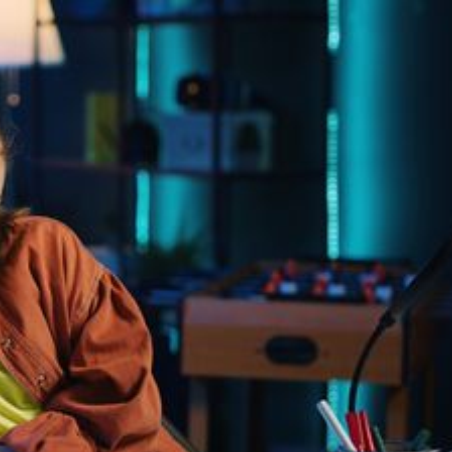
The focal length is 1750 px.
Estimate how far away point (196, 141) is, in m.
4.64
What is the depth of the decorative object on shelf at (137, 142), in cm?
509.8
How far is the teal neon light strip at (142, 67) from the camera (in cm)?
565.6
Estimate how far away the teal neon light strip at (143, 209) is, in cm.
569.9
